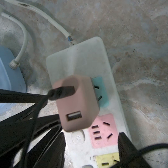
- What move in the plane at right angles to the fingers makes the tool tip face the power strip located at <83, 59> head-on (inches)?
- 0.3 inches to the left and 2.0 inches up, roughly.
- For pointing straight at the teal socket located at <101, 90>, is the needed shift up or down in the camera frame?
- Up from the camera's view.
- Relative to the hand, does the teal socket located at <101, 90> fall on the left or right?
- right
